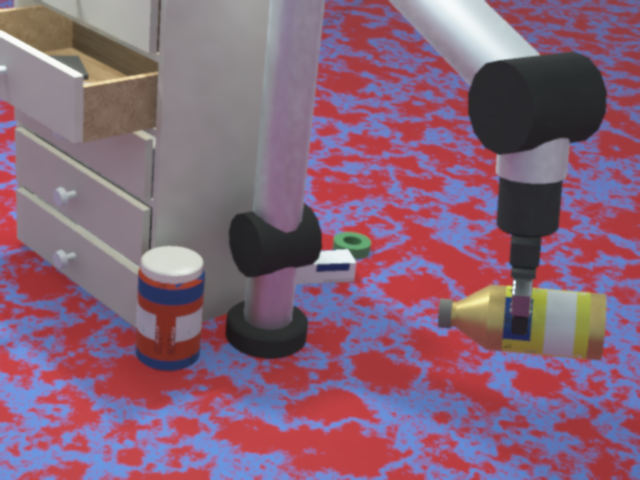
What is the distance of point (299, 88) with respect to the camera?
138.8 cm

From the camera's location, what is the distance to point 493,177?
87.22 inches

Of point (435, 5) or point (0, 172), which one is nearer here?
point (435, 5)

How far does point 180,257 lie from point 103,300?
19.9cm

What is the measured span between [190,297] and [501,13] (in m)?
2.229

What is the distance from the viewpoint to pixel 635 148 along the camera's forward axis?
245.2cm

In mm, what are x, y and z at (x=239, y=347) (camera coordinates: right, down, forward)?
(-111, 149, 1539)

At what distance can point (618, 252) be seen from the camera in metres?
1.964

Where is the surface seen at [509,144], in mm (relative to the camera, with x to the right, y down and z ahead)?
(175, -88, 1028)

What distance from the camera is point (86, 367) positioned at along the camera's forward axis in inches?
58.03

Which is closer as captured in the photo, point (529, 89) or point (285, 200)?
point (529, 89)

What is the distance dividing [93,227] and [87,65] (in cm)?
23.8

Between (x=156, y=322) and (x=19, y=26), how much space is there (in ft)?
1.609

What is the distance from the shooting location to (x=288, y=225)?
147.4 cm

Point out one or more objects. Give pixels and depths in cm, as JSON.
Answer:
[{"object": "jar", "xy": [169, 308], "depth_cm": 143.5}]

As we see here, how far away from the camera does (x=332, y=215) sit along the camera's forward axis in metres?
1.977

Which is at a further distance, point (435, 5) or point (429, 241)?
point (429, 241)

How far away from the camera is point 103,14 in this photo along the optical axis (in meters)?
1.422
